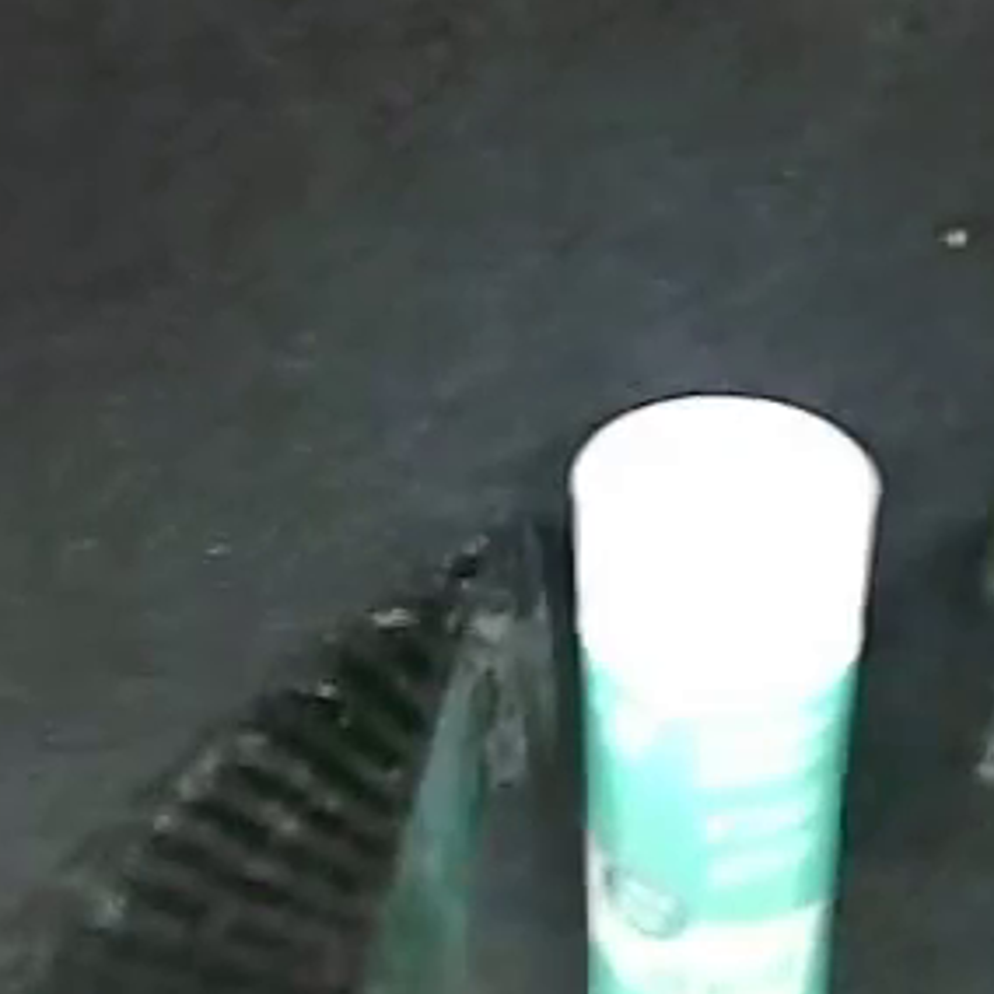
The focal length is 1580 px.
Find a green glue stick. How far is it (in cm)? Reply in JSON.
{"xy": [750, 575], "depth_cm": 11.1}
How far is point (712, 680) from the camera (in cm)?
11.2
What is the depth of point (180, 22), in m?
0.107
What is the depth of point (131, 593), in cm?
13.0
